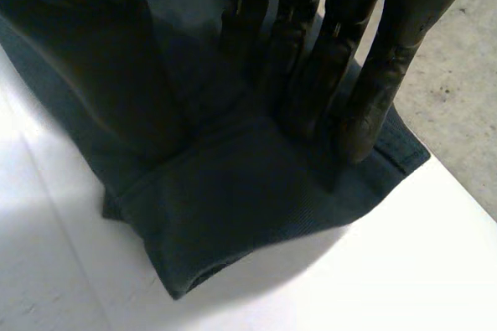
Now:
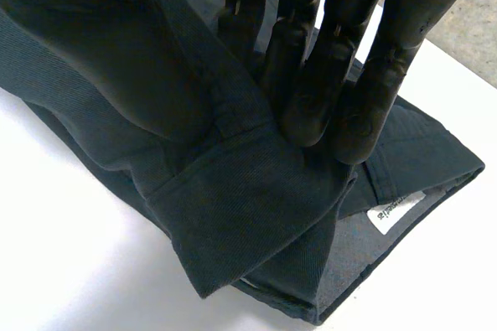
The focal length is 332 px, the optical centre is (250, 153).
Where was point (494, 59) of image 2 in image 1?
[423, 111]
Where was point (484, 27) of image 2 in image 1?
[418, 77]
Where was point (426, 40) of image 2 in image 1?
hidden
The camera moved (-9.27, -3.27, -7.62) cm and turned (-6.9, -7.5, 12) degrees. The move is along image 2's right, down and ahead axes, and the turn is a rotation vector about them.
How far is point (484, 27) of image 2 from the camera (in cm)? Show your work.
In image 1: (418, 77)
Lens distortion: small
Corrected for the turn = (418, 77) rotated by (6.9, 7.5, -12) degrees = (459, -17)
Disparity in y = -17 - 27 = -44 px
Pixels from centre = -17 - 153 = -170 px
Depth = (focal length * move down - pixels from centre * move ahead) / disparity = (332 * (-3.27) - (-170) * (-7.62)) / (-44) = (-1085.64 - 1295.4) / (-44) = -2381.04 / (-44) = 54.1 cm
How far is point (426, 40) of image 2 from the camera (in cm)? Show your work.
In image 1: hidden, so can't triangulate
Depth ~ 59.5 cm
